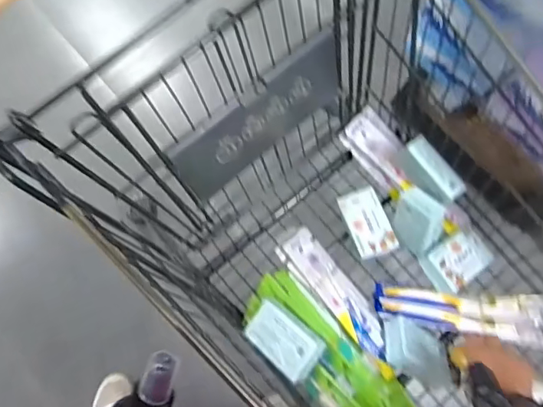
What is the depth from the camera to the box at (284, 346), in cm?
72.6
